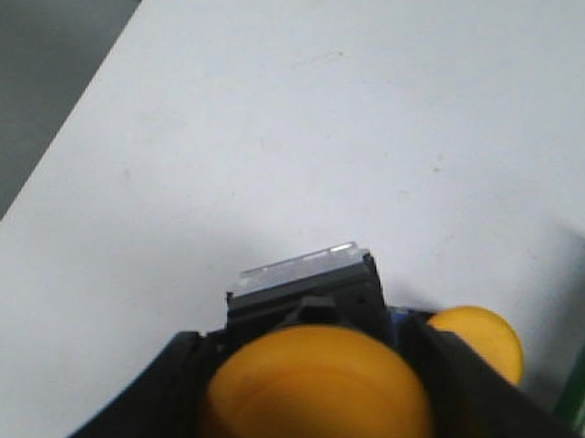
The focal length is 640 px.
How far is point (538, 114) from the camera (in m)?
0.310
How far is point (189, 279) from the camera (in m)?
0.292
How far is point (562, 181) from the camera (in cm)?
30.9
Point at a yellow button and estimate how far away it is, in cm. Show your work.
Position in the image: (483, 328)
Opposite edges: (450, 309), (523, 362)
Size in pixels = √((523 − 450)² + (362 − 309)²) = 90 px
Actual size ≈ 3.1 cm
Depth = focal length × actual size / size in pixels = 640 × 3.1 / 90 = 22.0 cm
